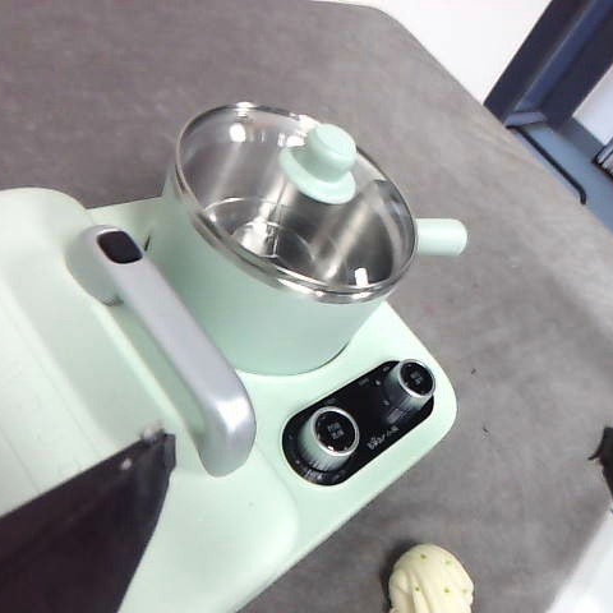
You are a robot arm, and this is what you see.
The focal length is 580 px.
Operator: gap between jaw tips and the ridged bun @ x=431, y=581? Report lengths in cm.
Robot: 28.8 cm
